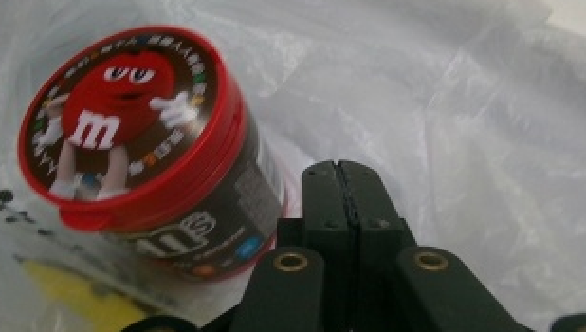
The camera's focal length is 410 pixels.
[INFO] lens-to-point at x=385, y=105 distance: 18.9 cm.
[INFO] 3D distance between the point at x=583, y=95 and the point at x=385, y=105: 8.2 cm.
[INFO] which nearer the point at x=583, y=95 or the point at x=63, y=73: The point at x=63, y=73.
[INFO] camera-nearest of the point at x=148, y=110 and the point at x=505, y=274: The point at x=148, y=110.
